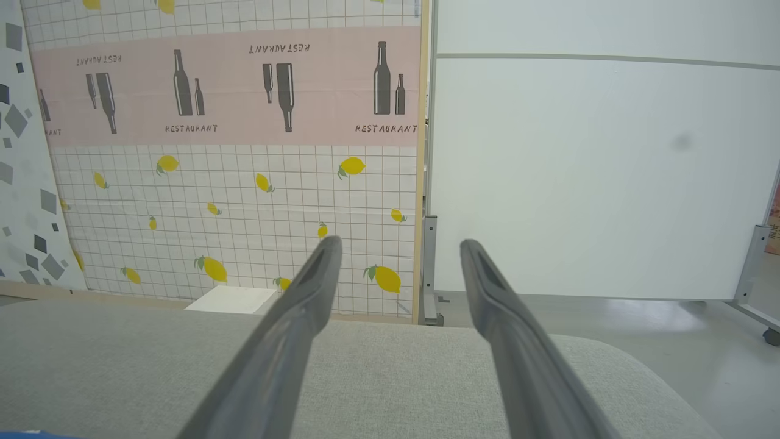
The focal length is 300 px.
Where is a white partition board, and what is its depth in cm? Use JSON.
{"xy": [607, 157], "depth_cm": 99.0}
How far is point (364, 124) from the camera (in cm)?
85.0
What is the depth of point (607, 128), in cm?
97.0
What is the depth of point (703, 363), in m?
0.977
